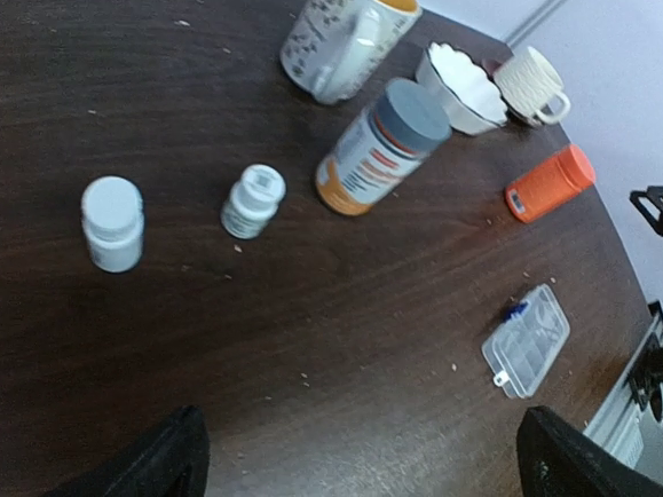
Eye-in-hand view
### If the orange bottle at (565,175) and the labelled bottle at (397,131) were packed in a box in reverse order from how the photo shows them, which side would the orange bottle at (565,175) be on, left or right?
left

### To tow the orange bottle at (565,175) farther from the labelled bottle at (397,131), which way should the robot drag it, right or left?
right

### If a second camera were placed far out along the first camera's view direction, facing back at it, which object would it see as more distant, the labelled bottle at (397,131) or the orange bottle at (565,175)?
the labelled bottle

